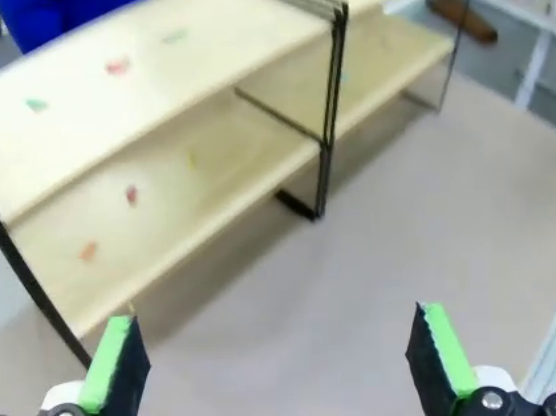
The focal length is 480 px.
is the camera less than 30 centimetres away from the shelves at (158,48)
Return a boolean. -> False
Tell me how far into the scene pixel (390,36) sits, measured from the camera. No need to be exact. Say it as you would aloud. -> Eighty-four centimetres
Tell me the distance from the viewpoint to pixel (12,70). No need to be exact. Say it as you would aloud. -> Forty-four centimetres
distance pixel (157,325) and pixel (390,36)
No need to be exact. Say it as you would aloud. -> Sixty-four centimetres
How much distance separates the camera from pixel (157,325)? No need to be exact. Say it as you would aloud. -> Sixty-four centimetres
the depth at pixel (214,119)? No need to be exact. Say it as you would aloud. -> Sixty-seven centimetres
